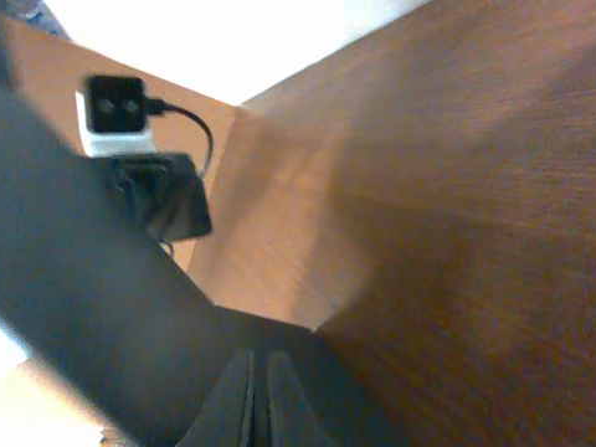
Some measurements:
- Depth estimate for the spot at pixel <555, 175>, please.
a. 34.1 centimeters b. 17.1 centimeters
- b
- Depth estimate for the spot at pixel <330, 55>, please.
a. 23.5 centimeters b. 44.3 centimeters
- b
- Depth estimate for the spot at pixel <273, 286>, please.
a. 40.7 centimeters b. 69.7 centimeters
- a
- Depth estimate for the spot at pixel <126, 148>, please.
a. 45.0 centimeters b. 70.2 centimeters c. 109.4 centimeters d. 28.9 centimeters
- d
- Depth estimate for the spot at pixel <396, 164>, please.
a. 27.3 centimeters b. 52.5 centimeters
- a
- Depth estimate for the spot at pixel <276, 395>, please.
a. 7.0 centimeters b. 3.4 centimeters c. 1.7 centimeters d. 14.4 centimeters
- a
